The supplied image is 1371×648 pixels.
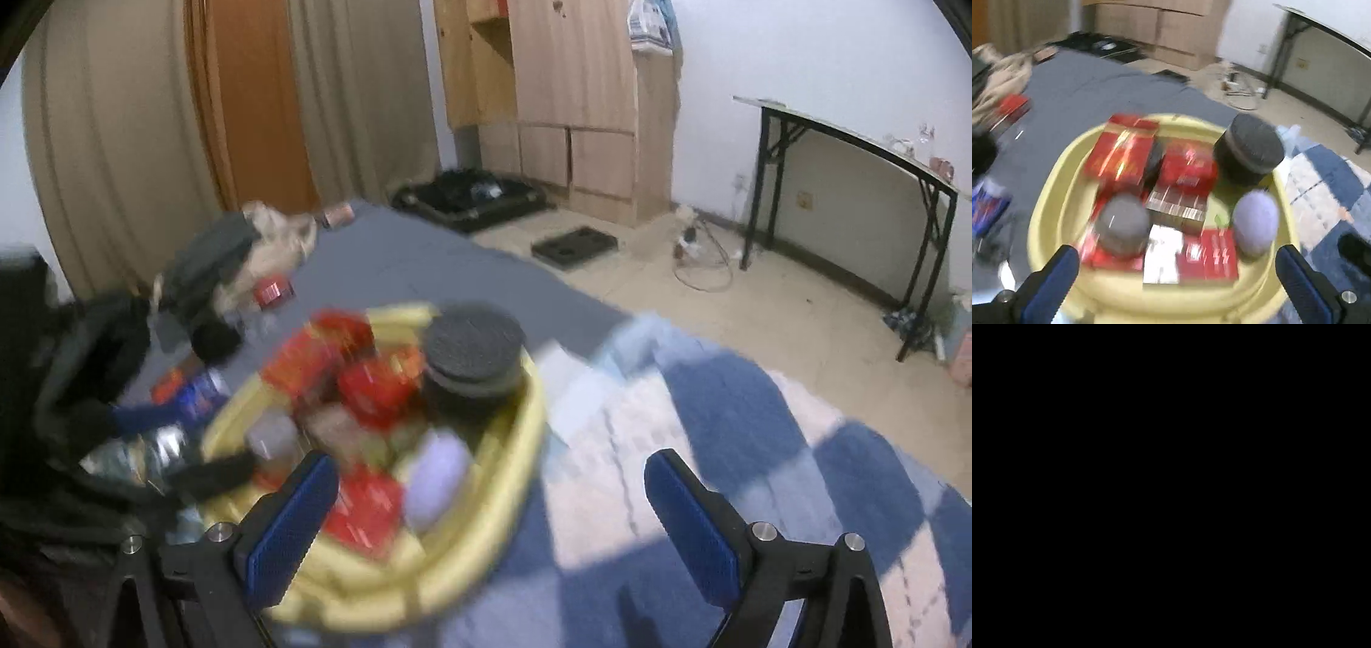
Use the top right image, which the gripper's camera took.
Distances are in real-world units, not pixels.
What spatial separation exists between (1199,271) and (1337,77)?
7.060 feet

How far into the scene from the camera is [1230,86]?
165.6 centimetres

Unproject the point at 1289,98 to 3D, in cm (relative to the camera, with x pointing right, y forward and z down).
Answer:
(100.7, 178.4, -57.0)

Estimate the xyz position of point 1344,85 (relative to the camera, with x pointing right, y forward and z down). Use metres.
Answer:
(1.504, 1.554, -0.713)

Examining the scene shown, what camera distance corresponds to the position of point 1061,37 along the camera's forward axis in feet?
6.119

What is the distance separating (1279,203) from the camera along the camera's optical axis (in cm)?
23.5

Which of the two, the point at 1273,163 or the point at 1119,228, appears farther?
the point at 1273,163

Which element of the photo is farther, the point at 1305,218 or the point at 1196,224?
the point at 1305,218

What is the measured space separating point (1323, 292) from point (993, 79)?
0.515 metres

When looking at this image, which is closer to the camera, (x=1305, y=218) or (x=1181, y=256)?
(x=1181, y=256)

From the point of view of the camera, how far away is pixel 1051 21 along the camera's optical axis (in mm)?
1665

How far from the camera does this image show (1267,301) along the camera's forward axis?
15.7 centimetres

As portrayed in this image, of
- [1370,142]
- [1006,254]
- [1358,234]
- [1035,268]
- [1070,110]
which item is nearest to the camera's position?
[1035,268]

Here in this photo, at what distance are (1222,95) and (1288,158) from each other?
135.4cm

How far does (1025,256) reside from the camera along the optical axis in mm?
191

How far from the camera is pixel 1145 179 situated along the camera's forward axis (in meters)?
0.219

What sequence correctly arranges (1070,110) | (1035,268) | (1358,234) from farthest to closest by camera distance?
1. (1070,110)
2. (1358,234)
3. (1035,268)

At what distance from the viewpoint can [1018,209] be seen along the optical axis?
22.7cm

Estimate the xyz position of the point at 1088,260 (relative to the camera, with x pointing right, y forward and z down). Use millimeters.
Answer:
(-72, 178, 83)

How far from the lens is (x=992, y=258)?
17.8 cm

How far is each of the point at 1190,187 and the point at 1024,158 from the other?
233 millimetres

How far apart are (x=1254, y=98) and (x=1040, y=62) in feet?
4.975

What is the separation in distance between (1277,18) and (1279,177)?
6.548ft
